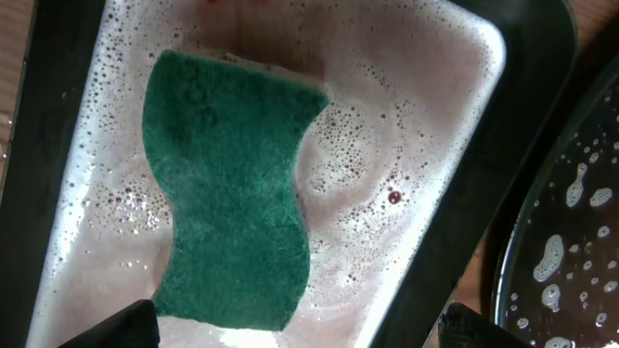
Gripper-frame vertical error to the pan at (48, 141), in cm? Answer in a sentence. In the end effector frame, the vertical misalignment between the approach axis and the pan at (48, 141) is 2.5 centimeters up.
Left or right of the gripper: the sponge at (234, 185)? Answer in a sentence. Relative to my fingers, the sponge at (234, 185) is on my left.
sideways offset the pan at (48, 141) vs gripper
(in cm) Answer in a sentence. Taken left-right from the claw, the pan at (48, 141) is located 11.2 centimeters to the left.
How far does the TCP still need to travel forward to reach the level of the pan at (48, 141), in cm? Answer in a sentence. The approach depth from the fingertips to the pan at (48, 141) is about 8.1 centimeters.
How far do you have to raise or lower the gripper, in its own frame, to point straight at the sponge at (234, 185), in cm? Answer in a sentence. According to the wrist camera, the sponge at (234, 185) sits relative to the claw's center line at 1.2 centimeters up.
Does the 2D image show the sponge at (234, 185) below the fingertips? No.
